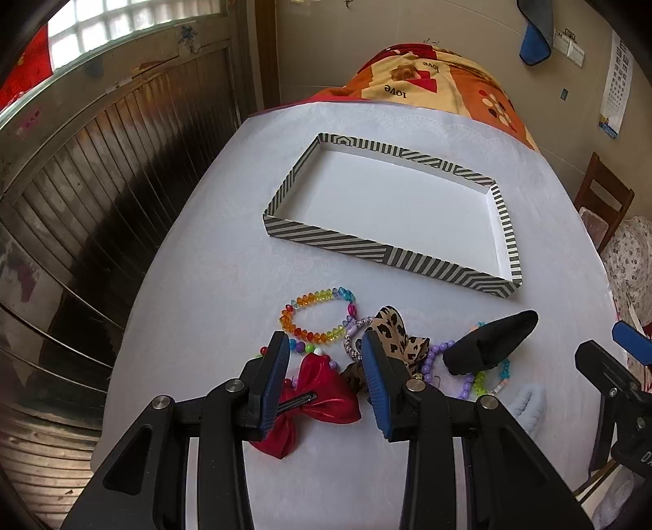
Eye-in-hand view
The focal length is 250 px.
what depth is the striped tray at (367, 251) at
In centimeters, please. 27.6
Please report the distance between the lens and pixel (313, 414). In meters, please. 0.176
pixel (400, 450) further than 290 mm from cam Nope.
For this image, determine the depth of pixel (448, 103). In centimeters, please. 42.7
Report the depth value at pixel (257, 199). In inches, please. 13.5
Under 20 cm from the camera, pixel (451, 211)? Nope.
